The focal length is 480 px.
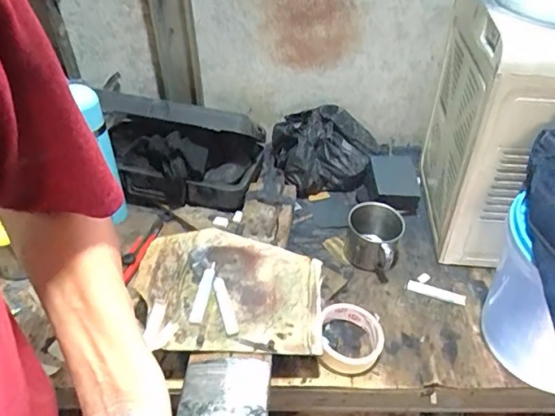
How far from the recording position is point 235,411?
51.8 cm

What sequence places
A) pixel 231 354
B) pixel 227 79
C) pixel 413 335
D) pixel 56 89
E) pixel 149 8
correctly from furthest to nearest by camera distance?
pixel 227 79, pixel 149 8, pixel 413 335, pixel 231 354, pixel 56 89

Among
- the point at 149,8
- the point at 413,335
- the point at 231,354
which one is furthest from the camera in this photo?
the point at 149,8

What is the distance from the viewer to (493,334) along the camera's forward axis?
650 millimetres

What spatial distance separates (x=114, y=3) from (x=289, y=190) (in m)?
0.481

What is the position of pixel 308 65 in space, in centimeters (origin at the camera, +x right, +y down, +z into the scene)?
(6.2, -28.8, 96.6)

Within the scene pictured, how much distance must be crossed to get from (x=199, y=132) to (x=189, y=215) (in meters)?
0.140

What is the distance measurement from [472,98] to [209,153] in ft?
1.322

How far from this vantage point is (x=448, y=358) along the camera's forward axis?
2.058ft

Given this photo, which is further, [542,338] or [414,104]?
[414,104]

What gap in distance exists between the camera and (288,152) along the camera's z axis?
850mm

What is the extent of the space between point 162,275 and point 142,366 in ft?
0.926

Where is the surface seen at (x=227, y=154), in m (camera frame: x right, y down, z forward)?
(-0.081, -0.087, 0.787)

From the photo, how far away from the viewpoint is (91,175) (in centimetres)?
36.1

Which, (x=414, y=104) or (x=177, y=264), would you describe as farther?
(x=414, y=104)

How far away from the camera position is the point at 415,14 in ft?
2.790

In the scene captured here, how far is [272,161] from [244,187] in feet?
0.423

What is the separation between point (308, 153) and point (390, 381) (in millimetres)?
388

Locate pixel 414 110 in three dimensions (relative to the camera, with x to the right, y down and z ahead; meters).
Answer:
(0.285, -0.204, 0.989)

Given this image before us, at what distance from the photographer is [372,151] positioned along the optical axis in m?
0.867

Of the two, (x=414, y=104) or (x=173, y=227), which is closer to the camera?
(x=173, y=227)

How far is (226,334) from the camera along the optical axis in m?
0.580

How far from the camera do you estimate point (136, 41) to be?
0.958 m
